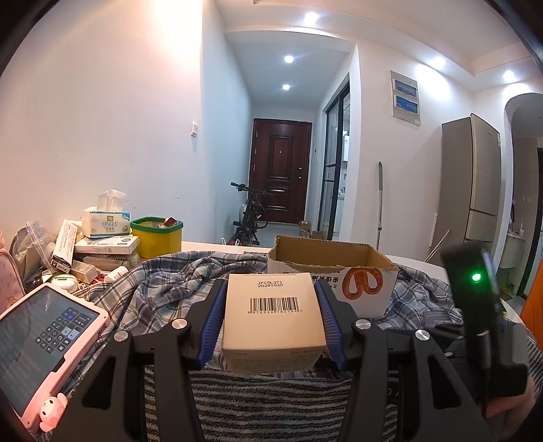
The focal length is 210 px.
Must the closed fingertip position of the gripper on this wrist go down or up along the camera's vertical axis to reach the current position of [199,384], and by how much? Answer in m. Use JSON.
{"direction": "down", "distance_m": 0.102}

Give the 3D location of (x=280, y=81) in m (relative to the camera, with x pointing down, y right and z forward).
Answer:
(-2.217, 0.130, 2.564)

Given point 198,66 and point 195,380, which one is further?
point 198,66

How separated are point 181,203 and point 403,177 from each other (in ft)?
5.85

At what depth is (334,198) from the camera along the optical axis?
102.75 inches

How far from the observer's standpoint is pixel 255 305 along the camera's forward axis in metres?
0.10

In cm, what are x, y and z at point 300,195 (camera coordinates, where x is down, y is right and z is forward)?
(-69.9, 60.9, 427.3)

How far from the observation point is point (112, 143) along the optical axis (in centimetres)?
55.7

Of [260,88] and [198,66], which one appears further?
[260,88]

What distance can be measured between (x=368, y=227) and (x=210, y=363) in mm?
1699

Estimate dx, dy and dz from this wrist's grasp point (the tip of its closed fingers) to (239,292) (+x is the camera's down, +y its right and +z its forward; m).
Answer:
(0.000, -0.017, -0.021)

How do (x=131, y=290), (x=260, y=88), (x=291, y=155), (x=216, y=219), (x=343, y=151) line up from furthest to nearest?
(x=291, y=155) > (x=260, y=88) > (x=343, y=151) > (x=216, y=219) > (x=131, y=290)

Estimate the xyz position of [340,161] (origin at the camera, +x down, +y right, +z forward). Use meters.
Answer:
(-0.855, 0.864, 2.432)

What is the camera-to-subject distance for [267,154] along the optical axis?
410.1 cm

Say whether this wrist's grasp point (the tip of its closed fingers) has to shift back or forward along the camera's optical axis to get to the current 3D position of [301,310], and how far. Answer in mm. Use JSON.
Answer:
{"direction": "back", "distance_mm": 29}

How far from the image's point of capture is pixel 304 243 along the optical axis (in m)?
0.42

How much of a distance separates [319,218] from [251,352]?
335.3 centimetres

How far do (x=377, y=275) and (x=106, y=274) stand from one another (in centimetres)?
51.4

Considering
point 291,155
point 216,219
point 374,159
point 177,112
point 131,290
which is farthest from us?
point 291,155

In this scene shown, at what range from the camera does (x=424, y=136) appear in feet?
4.66

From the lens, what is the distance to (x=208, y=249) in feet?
1.95

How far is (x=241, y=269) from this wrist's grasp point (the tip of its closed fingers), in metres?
0.34

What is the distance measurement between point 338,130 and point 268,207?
2.31 m

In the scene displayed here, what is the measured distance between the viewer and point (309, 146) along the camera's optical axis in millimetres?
4025

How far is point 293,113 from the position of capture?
385.1cm

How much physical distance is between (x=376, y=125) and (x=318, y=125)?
7.578 feet

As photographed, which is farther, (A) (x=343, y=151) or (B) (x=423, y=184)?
(A) (x=343, y=151)
